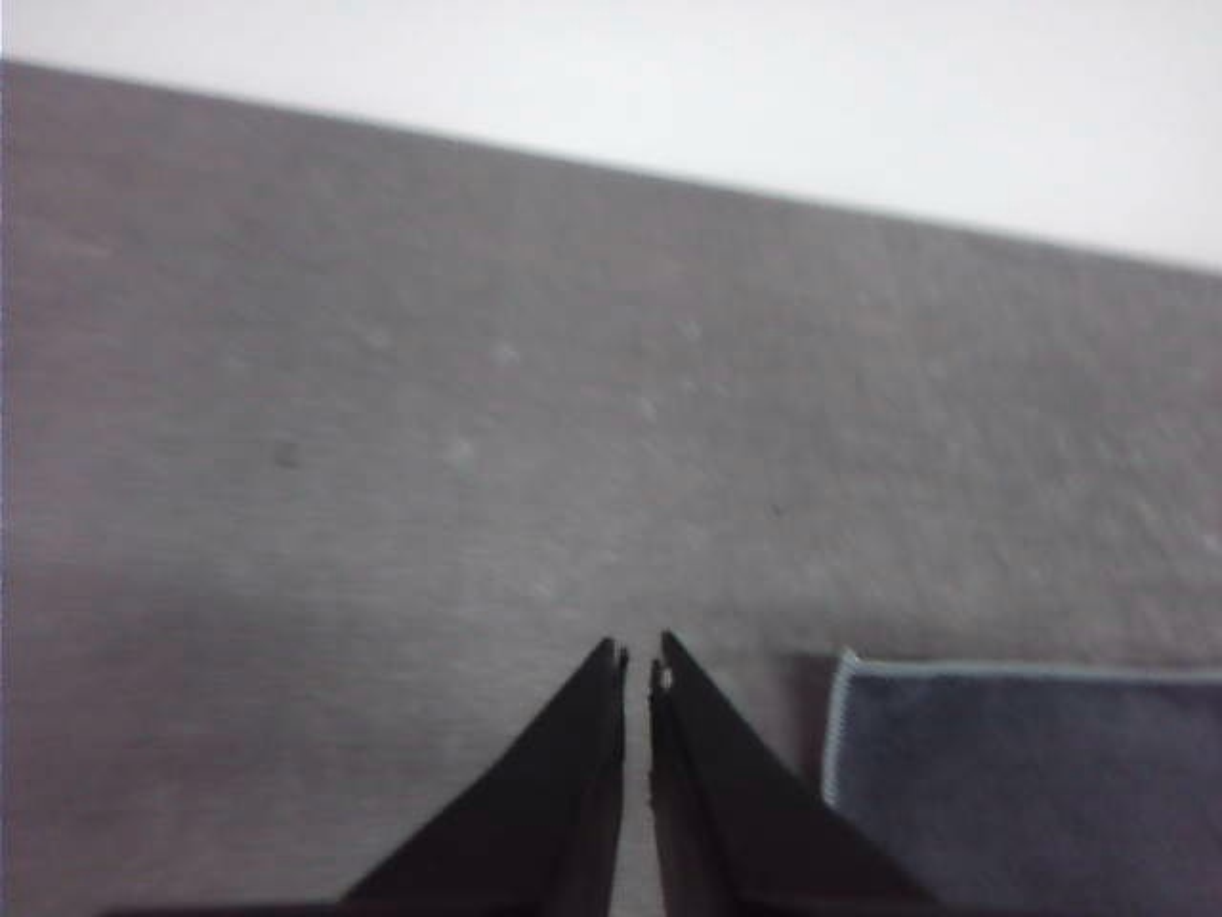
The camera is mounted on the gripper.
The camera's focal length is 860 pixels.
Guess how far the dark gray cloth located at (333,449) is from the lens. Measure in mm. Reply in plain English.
416 millimeters from the camera.

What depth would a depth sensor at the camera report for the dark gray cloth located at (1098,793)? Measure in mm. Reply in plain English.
Roughly 390 millimeters.

